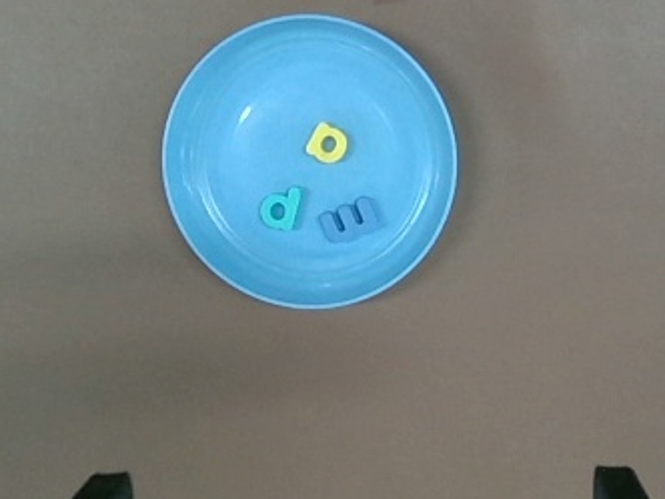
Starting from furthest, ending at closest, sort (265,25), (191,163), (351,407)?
(351,407) → (191,163) → (265,25)

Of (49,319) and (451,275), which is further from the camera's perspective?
(49,319)

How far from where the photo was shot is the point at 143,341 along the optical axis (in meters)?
0.586

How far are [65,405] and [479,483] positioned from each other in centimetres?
31.1

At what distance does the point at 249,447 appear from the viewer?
59.3 centimetres

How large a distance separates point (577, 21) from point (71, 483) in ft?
1.638

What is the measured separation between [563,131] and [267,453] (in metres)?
0.318

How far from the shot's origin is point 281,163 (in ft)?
1.789

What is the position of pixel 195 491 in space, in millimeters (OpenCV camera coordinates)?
(-100, 179, 604)

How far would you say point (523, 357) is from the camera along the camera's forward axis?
1.819ft

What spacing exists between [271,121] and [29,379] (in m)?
0.264

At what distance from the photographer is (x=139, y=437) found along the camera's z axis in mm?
601

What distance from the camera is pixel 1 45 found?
557 millimetres

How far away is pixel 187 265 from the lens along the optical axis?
0.571m

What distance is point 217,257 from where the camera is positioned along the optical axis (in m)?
0.547

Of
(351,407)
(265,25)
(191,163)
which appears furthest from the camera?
(351,407)

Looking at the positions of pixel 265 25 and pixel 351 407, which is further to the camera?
pixel 351 407

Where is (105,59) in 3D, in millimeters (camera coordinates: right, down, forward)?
(-157, -133, 550)

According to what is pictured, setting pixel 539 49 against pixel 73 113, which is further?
pixel 73 113

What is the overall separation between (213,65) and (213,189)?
0.086 metres

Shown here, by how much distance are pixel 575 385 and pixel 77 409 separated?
366mm

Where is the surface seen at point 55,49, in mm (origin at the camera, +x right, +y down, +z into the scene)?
(-192, -140, 553)

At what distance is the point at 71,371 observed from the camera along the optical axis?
23.52 inches
